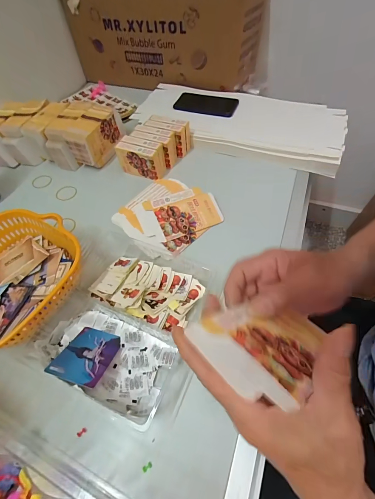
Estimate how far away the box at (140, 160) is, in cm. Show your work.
Endpoints: (117, 157), (164, 157)
Actual span ≈ 10.0 cm
Span in the image = 164 − 117 = 47 px
Focal length ≈ 260 px
Distance = focal length × actual span / span in the image = 260 × 10.0 / 47 = 55.3 cm
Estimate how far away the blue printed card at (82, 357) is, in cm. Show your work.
Endpoints: (101, 330), (67, 382)
Actual span ≈ 7.9 cm
Span in the image = √((101 − 67)² + (382 − 330)²) = 62 px
Distance = focal length × actual span / span in the image = 260 × 7.9 / 62 = 33.1 cm
